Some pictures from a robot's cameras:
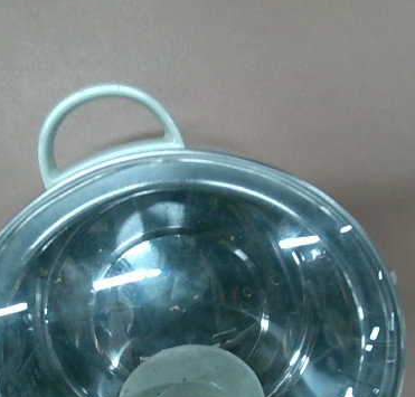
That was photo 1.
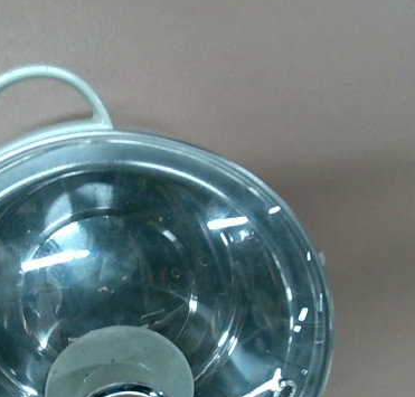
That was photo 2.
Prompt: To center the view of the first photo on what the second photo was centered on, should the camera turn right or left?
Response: Right.

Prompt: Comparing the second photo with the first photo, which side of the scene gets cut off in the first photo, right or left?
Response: Right.

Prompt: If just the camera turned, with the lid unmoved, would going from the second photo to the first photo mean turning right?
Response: No.

